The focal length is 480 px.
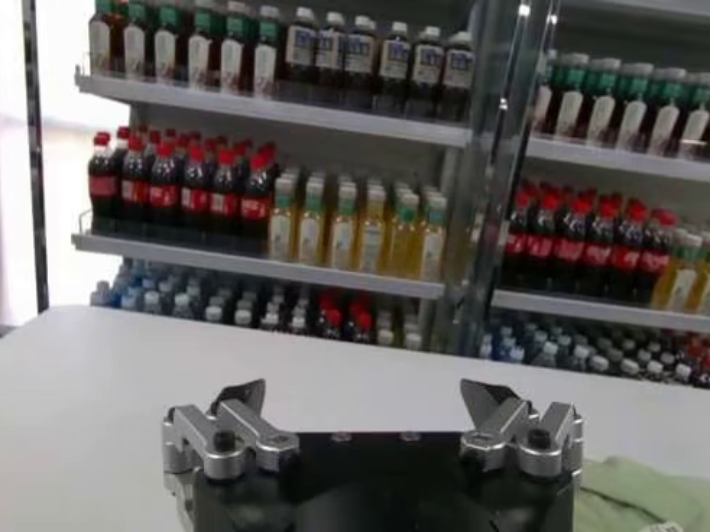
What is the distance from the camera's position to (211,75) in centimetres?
105.6

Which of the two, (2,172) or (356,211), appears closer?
(356,211)

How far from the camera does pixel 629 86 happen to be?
3.610ft

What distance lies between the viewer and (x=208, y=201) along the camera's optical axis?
1.102 meters

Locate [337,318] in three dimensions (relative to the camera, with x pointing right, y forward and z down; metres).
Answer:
(-0.044, 1.184, 0.131)

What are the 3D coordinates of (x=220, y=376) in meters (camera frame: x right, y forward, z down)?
(-0.142, 0.497, 0.117)

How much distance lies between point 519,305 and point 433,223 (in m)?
0.290

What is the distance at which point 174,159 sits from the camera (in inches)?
42.68

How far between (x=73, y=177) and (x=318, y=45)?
113.9 centimetres

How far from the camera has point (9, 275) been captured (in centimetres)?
183.0

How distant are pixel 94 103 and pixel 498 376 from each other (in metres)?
1.622

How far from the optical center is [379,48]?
1065 millimetres

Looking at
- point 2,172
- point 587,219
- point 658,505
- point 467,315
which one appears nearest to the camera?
point 658,505

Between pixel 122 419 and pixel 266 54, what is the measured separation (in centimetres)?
86.6

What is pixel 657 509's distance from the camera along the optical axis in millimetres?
366

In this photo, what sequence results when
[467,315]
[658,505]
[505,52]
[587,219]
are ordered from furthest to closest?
[587,219] > [467,315] > [505,52] > [658,505]

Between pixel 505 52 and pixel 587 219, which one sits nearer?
pixel 505 52

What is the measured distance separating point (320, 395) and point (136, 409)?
176mm

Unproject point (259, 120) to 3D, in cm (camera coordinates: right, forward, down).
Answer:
(-27.3, 135.8, -41.4)

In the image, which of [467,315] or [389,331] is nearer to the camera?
[467,315]

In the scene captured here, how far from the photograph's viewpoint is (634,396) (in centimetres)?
59.3

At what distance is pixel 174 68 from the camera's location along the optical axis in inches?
41.36

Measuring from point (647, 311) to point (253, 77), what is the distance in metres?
1.082
